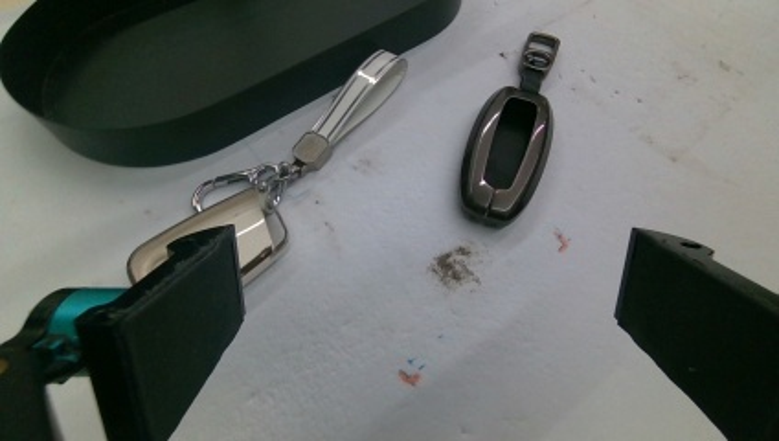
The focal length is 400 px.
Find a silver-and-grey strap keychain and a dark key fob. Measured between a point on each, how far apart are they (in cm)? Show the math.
Silver-and-grey strap keychain: pixel (247, 210), depth ~ 18.5 cm
Dark key fob: pixel (509, 142), depth ~ 20.5 cm
Gap in the image plane ~ 13.3 cm
Depth gap = 20.5 - 18.5 = 2.0 cm
Straight-line distance = sqrt(gap in the image plane**2 + depth gap**2) = sqrt(13.3**2 + 2.0**2) = 13.4 cm
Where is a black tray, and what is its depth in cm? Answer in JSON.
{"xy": [153, 78], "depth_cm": 24.4}
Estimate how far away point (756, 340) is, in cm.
6.3
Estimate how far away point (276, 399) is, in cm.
15.8
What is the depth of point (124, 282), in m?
0.18
